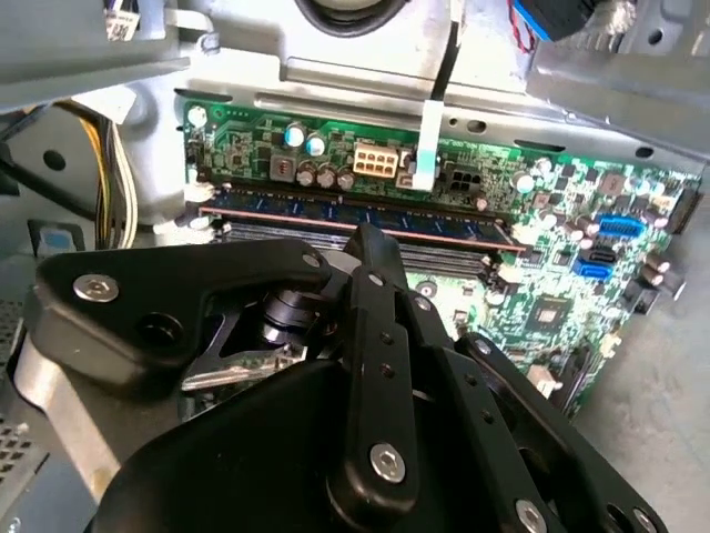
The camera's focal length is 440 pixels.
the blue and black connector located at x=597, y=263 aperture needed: 18 mm
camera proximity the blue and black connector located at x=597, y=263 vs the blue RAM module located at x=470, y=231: The blue RAM module
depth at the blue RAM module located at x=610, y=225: 215 mm
